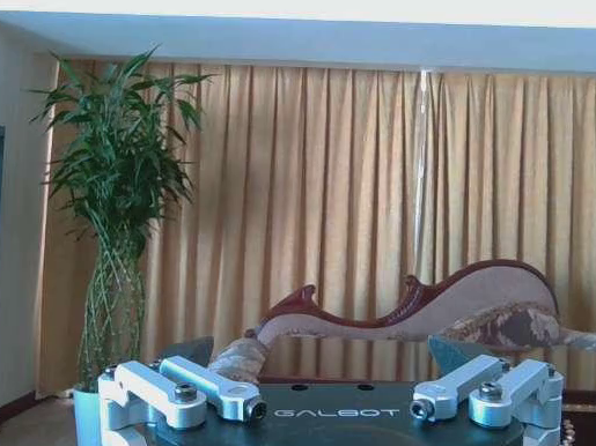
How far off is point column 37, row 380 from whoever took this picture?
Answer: Point column 37, row 380 sits about 9.8 feet away.
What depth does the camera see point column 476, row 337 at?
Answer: Looks like 7.2 feet.
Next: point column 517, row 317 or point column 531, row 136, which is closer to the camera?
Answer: Point column 517, row 317, I think.
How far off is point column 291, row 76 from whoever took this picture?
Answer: The depth is 10.4 feet.
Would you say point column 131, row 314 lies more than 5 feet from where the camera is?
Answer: Yes
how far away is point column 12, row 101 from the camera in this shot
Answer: The camera is 8.9 feet from point column 12, row 101.
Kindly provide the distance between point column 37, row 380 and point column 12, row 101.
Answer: About 5.9 feet, straight-line.
